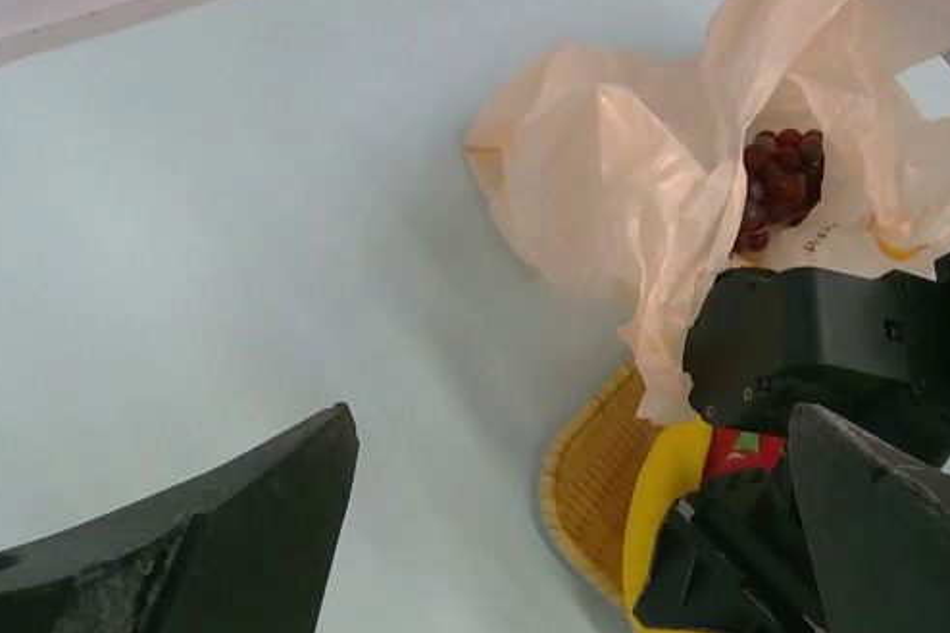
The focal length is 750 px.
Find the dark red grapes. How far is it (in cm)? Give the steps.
Location: (783, 177)
Opposite edges: (774, 234), (788, 127)
Span in pixels = sqrt((788 - 774)^2 + (234 - 127)^2) = 108 px
Real span ≈ 8.7 cm
Depth = focal length * real span / span in pixels = 750 * 8.7 / 108 = 60.4 cm
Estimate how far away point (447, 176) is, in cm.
55.3
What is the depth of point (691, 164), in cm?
28.8
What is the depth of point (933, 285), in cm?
27.1
